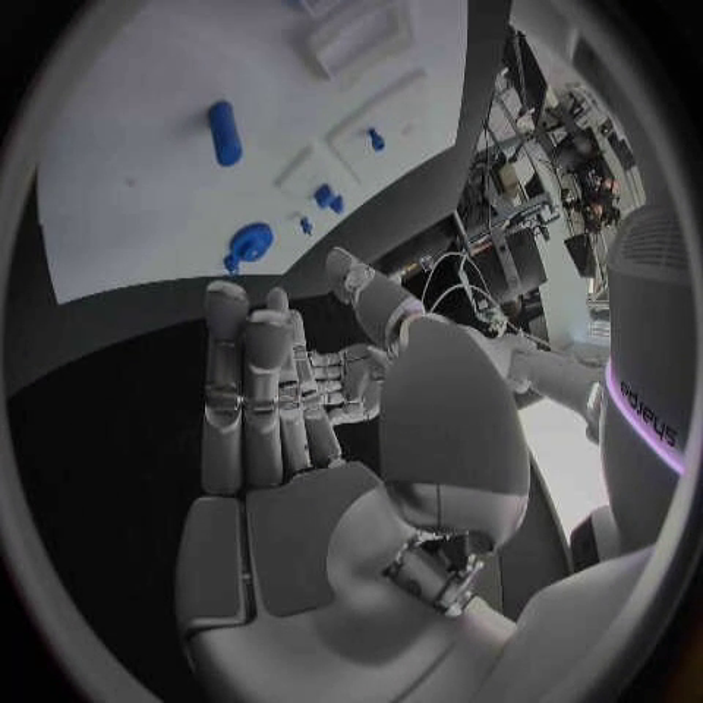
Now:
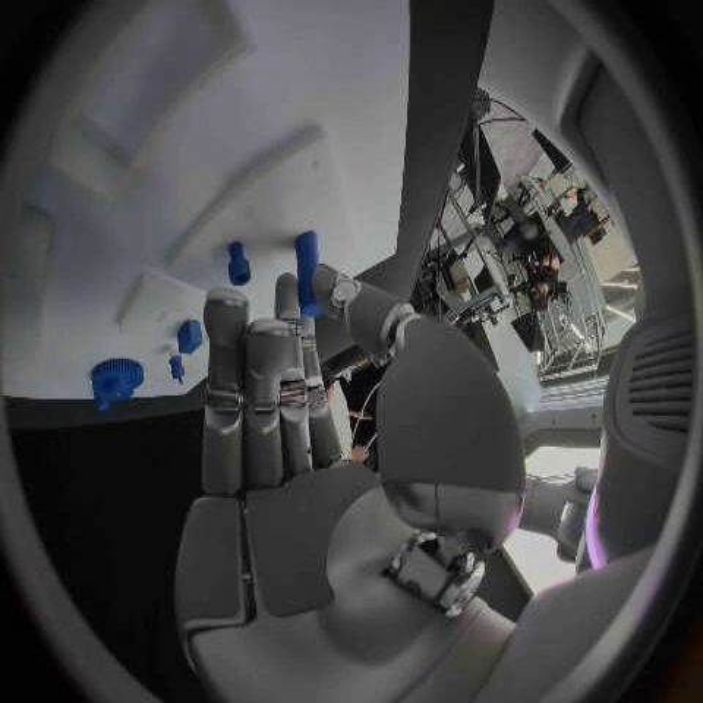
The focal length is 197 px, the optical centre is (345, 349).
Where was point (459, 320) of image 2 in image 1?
[508, 225]
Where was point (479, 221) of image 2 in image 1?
[529, 126]
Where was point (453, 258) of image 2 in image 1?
[502, 161]
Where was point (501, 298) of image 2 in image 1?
[552, 207]
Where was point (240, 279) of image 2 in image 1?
[378, 147]
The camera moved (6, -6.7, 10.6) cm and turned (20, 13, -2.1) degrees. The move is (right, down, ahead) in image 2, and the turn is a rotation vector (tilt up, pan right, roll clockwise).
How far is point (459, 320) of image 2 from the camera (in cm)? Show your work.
Match in image 1: (508, 225)
Lens distortion: too large to triangulate
Depth: about 121.5 cm
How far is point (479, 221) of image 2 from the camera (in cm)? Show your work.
Match in image 1: (529, 126)
Lens distortion: too large to triangulate
Depth: about 178.4 cm
